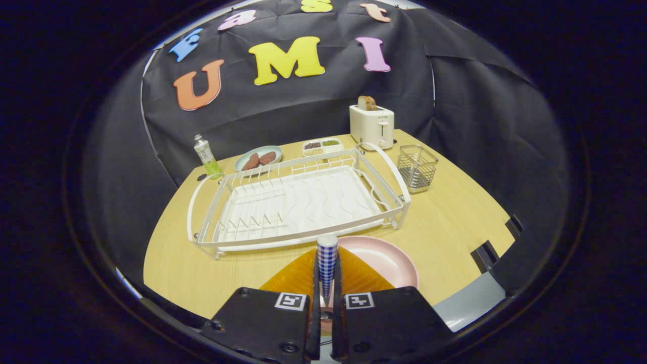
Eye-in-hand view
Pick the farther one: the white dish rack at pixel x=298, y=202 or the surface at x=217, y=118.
The surface at x=217, y=118, I'd say.
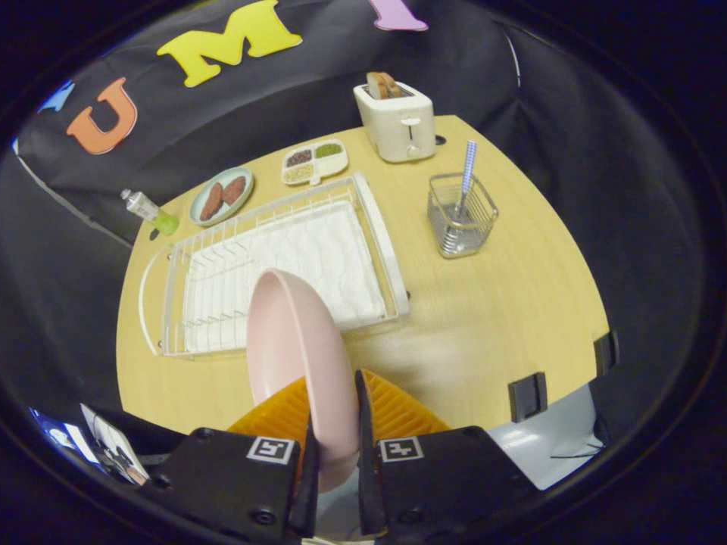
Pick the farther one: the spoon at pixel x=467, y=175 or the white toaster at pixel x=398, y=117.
The white toaster, I'd say.
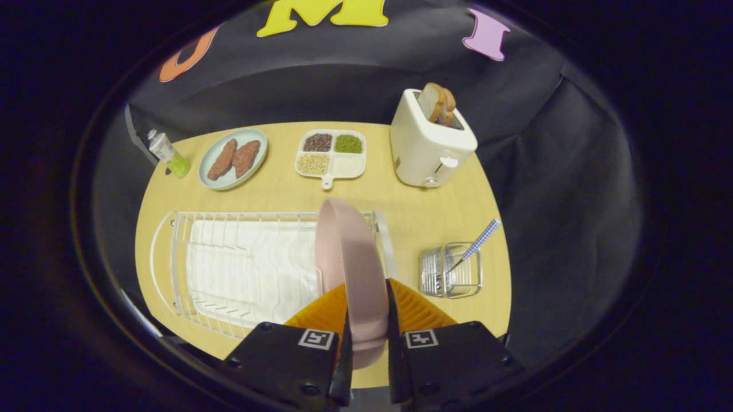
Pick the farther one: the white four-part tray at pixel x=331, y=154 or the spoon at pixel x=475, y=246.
The white four-part tray, I'd say.
